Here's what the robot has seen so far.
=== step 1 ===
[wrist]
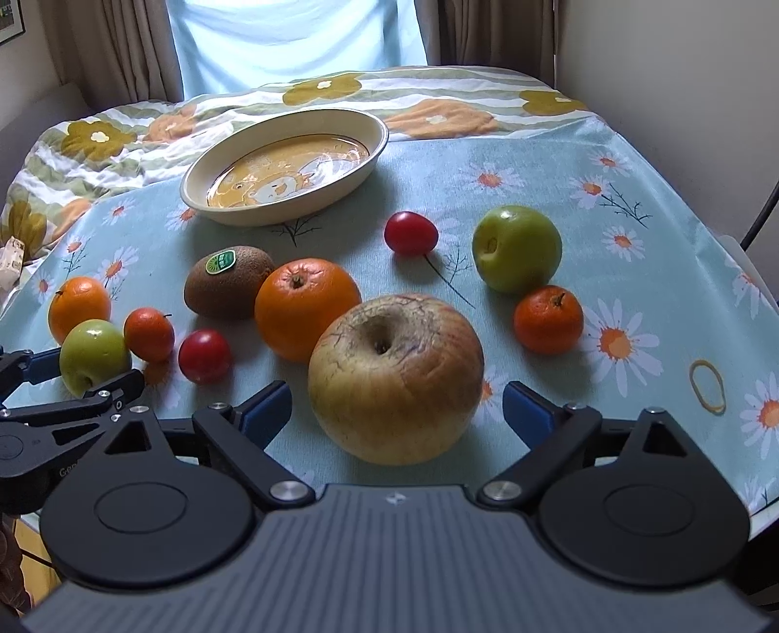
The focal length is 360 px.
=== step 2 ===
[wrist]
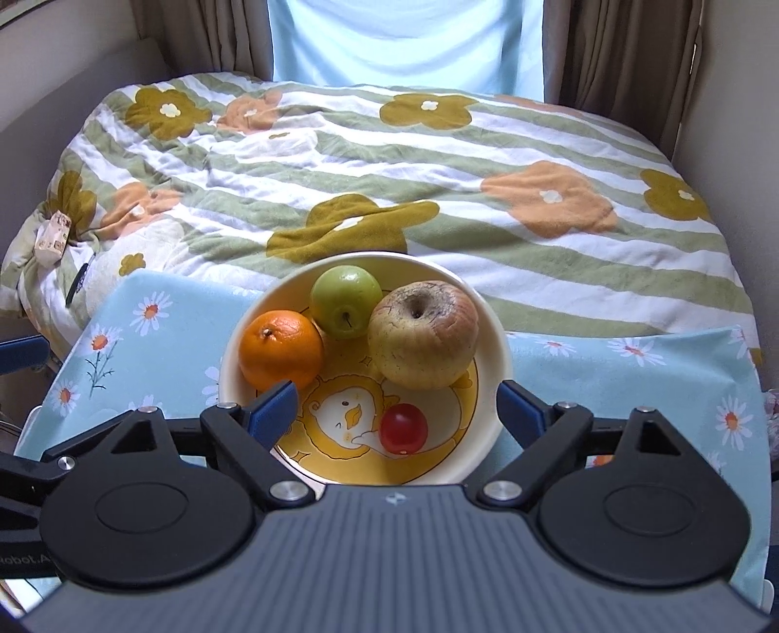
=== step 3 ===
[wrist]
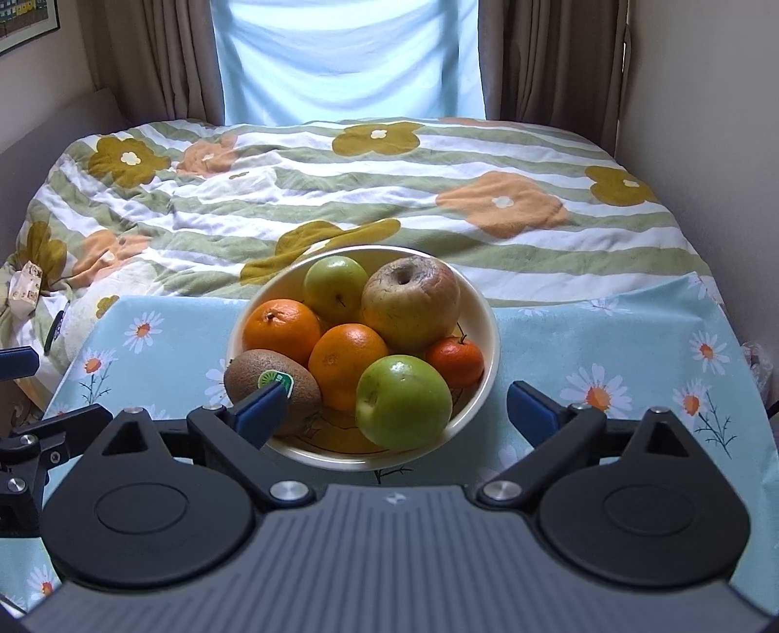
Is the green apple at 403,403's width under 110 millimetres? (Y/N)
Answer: Y
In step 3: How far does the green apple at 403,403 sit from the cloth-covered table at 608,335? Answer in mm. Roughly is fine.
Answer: 218 millimetres
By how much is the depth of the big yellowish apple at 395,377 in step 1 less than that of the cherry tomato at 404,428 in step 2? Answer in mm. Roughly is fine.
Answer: 91 millimetres
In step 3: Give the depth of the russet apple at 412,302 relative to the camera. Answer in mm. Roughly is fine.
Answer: 239 millimetres
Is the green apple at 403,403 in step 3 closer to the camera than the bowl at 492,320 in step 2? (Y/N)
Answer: Y
